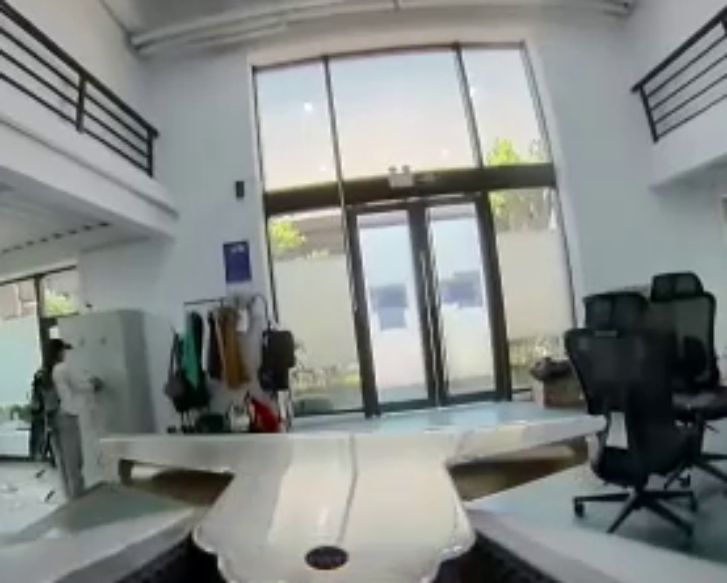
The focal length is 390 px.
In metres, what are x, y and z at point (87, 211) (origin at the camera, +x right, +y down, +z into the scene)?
(-2.391, -0.737, 3.016)

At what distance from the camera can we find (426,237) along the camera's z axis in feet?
15.316

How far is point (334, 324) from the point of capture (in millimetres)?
4550

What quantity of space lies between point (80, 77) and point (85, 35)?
0.725 m

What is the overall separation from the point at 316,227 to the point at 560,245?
9.831ft

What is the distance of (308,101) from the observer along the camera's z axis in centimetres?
473.0

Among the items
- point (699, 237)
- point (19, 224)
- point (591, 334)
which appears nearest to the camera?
point (591, 334)

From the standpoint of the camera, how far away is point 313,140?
4.686 meters

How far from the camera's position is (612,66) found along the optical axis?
453.6cm

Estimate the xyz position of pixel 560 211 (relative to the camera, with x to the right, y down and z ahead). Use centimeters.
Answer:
(245.3, -101.8, 469.9)

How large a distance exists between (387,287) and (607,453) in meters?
3.263

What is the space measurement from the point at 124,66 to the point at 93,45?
2.011ft

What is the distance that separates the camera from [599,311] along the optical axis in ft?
5.144

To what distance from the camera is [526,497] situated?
2.127 meters

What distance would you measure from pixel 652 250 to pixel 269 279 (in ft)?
15.291

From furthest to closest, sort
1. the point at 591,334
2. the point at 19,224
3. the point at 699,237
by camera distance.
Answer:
the point at 699,237 → the point at 19,224 → the point at 591,334

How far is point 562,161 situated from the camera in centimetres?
447.5

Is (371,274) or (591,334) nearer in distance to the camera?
(591,334)

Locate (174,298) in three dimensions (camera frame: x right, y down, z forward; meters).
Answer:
(-2.156, 0.057, 4.258)

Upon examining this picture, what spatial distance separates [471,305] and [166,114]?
4388 mm

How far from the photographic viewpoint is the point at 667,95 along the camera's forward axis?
3.985 metres

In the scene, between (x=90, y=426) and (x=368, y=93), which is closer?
(x=90, y=426)
